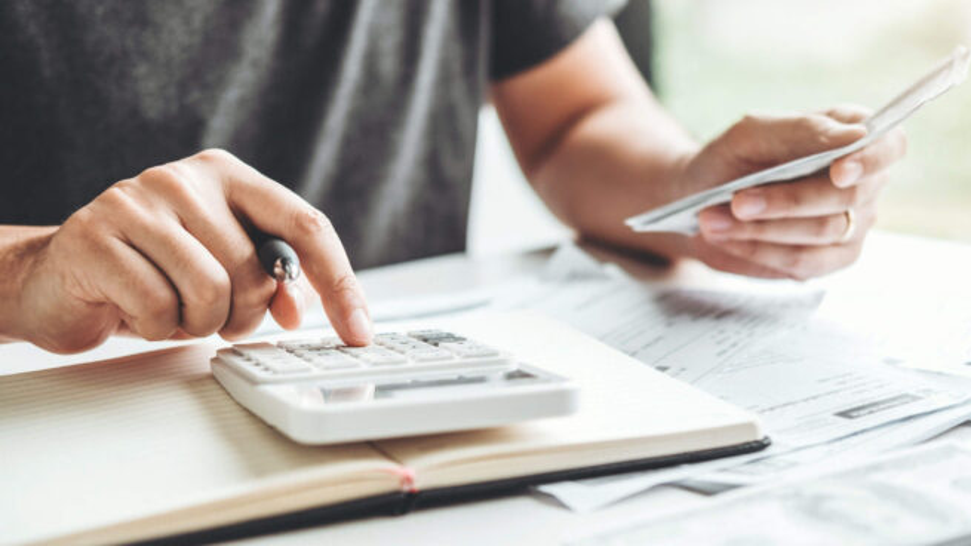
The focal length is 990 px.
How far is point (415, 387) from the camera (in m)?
0.433
